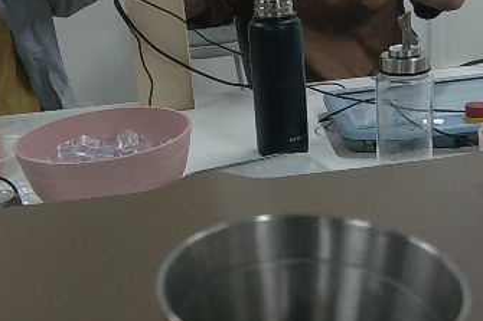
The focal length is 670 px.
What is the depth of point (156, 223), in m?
0.50
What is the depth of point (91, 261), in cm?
45.3
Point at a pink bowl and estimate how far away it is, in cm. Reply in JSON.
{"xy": [149, 169], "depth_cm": 68.1}
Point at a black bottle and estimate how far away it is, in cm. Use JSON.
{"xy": [274, 32], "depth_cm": 84.1}
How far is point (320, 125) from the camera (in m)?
1.02
